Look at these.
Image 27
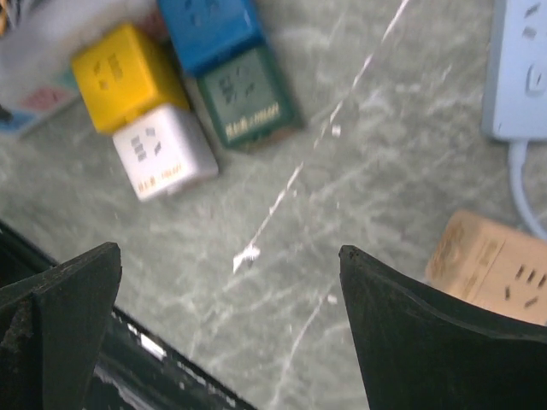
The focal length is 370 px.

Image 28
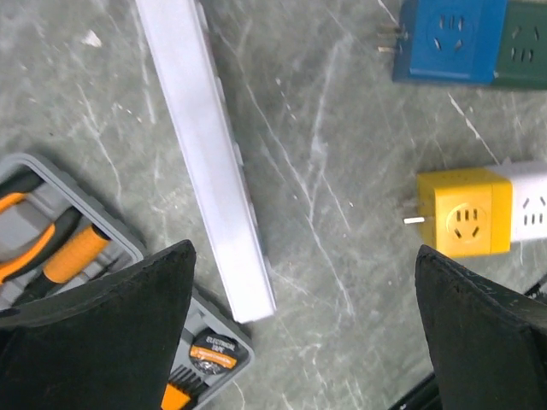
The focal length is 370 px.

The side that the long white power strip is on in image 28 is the left.
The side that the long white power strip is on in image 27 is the right.
